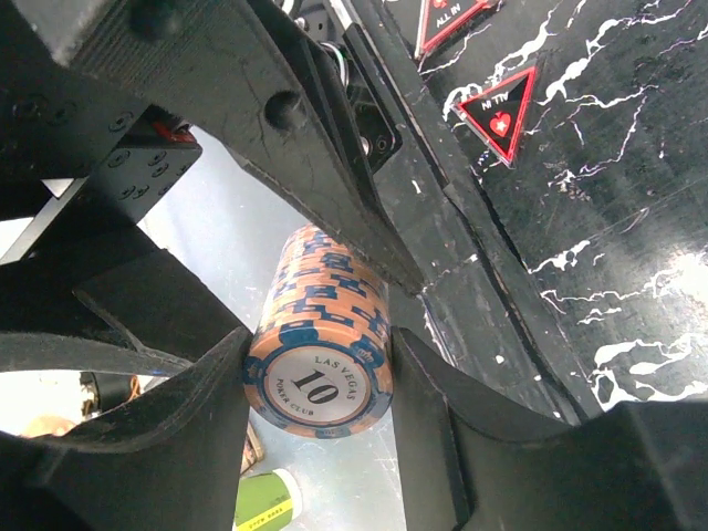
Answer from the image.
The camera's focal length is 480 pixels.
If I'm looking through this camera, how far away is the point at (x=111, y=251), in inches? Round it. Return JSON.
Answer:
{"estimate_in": 6}
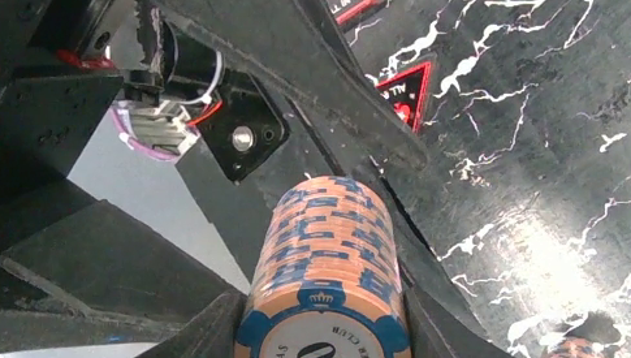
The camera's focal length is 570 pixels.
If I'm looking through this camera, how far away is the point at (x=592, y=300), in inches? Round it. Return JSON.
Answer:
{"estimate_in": 13}
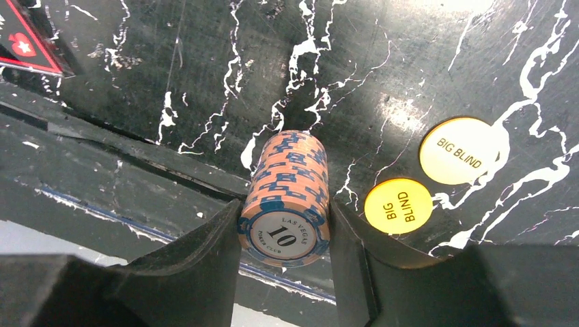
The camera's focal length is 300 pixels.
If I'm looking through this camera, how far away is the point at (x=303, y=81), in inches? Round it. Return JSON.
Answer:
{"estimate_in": 7}
